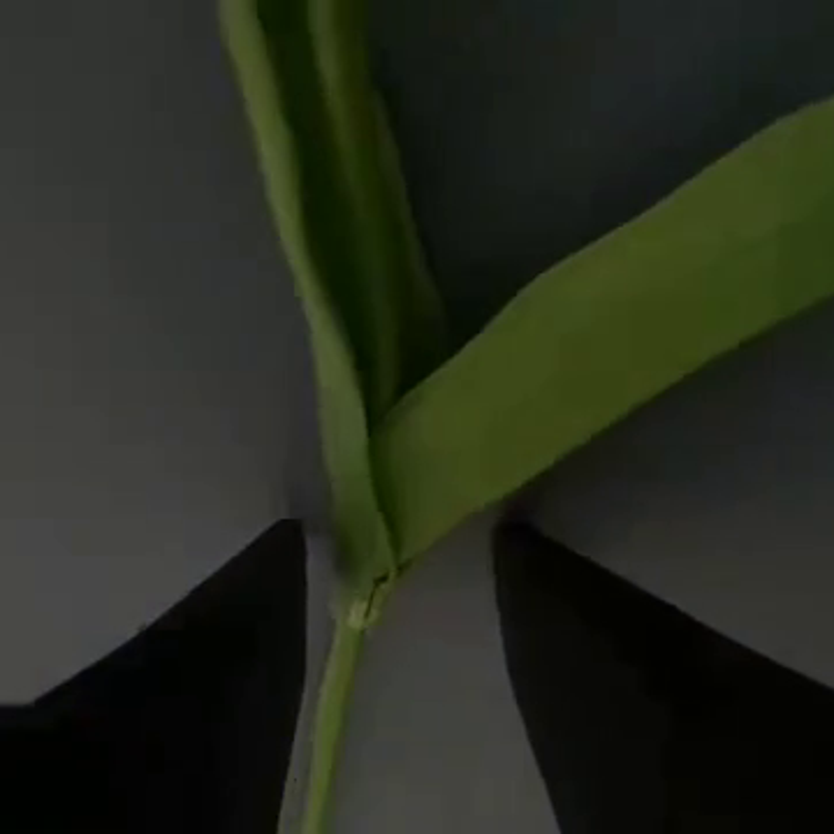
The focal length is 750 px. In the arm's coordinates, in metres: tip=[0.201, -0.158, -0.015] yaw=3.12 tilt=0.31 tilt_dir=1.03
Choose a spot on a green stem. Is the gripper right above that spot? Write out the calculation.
Green stem: pixel (344, 464)
Where the gripper would land: (410, 547)
Error right in the image ≈ -0.008 m
Error up in the image ≈ 0.020 m
Image right, in the arm's axes = (cos(yaw), sin(yaw)) = (cos(3.12), sin(3.12)) = (-1.000, 0.022)
Image up, in the arm's axes = (-sin(yaw), cos(yaw)) = (-0.022, -1.000)
Move = error right × image right + error up × image up = -0.008 × (-1.000, 0.022) + 0.020 × (-0.022, -1.000) = (0.008, -0.020) m
Goal = tip + move = (0.201, -0.158) + (0.008, -0.020) = (0.209, -0.178) m
Length of the move = √(0.008² + (-0.020)²) = 0.022 m
Lined up (within 0.02 m)? 0.022 ≥ 0.02, so no
